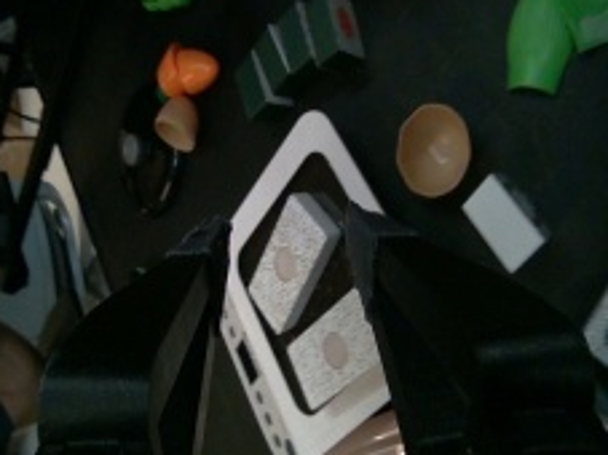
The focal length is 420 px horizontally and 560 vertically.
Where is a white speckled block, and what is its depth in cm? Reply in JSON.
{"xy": [304, 236], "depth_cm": 28.9}
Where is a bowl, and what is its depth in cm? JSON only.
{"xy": [432, 151], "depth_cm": 27.3}
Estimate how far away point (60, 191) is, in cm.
154.0
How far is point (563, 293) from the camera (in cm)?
23.6
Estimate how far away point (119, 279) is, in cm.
54.6
